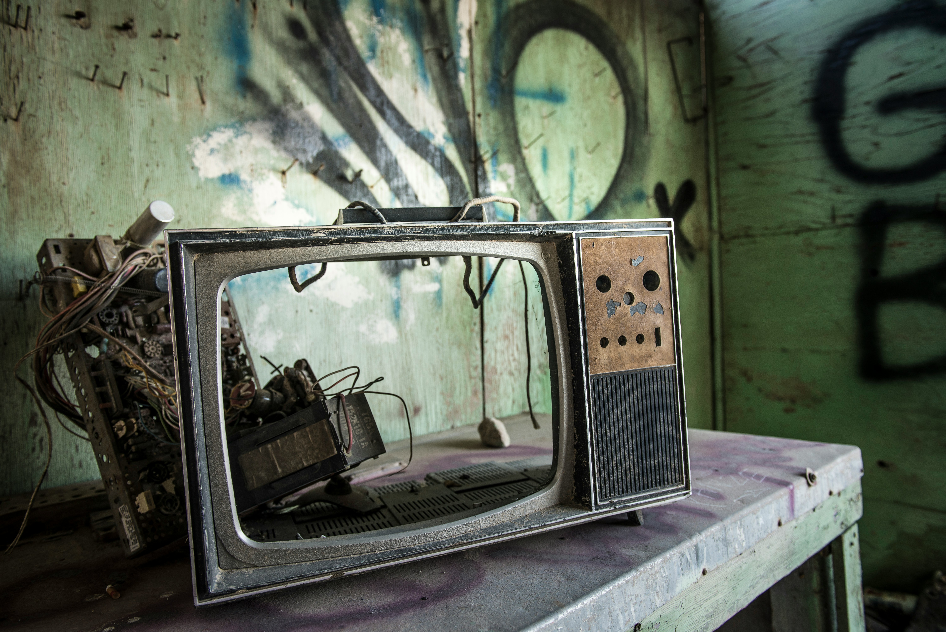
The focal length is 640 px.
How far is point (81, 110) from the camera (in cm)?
97.8
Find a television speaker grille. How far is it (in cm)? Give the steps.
Position in the image: (637, 432)
Edges: (634, 495), (638, 370)
Size in pixels = √((638 - 634)² + (495 - 370)²) = 125 px
Real size ≈ 14.9 cm
Depth = focal length · real size / size in pixels = 640 · 14.9 / 125 = 76.3 cm
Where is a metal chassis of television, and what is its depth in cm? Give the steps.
Position in the image: (393, 545)
Edges: (185, 439), (676, 333)
Size in pixels = √((676 - 185)² + (439 - 333)²) = 502 px
Real size ≈ 51.5 cm
Depth = focal length · real size / size in pixels = 640 · 51.5 / 502 = 65.7 cm
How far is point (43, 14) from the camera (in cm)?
94.4
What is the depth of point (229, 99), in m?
1.117
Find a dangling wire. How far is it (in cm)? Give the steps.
Position in the image: (529, 352)
Edges: (519, 261), (536, 430)
Size in pixels = √((536 - 519)² + (430 - 261)²) = 170 px
Real size ≈ 22.3 cm
Depth = focal length · real size / size in pixels = 640 · 22.3 / 170 = 84.0 cm
